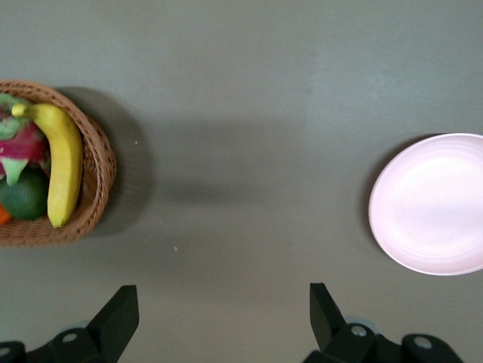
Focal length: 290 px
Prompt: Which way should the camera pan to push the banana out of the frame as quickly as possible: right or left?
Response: Right

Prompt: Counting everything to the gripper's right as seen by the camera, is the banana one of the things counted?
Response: No

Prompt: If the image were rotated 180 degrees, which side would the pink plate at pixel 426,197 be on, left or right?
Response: Left

